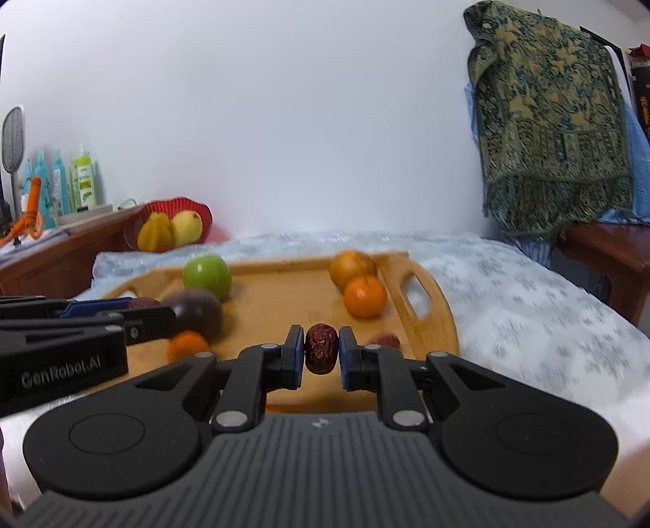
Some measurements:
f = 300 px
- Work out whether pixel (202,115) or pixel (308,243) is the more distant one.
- Pixel (202,115).
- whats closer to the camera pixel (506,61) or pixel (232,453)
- Pixel (232,453).
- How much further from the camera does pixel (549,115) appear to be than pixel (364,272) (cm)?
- Around 24.8cm.
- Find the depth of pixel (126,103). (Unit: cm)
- Around 68.8cm.
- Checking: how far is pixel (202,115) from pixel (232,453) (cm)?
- Around 84.0cm.
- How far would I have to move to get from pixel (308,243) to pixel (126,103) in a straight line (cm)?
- Around 72.6cm.
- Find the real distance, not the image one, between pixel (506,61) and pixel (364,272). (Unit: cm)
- Around 72.1cm.
